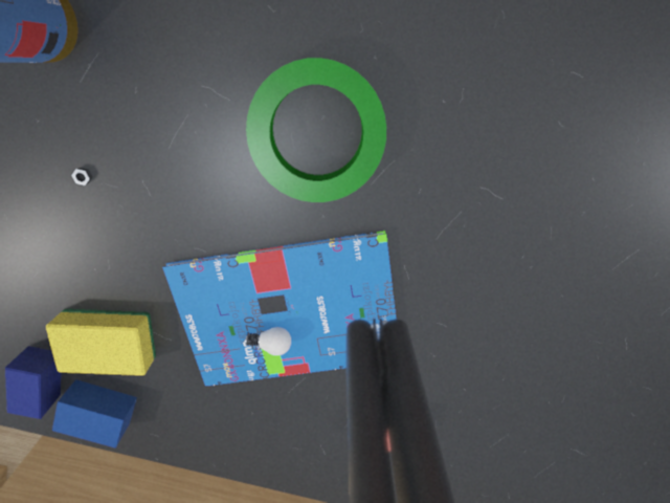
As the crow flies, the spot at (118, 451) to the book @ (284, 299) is 31 centimeters.
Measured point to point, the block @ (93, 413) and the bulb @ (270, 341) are 21 centimeters apart.
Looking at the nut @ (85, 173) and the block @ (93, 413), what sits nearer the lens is the nut.
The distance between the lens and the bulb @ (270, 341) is 41 centimeters.
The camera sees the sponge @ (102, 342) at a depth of 41 centimeters.
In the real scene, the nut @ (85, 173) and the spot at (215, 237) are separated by 12 centimeters, point to point.
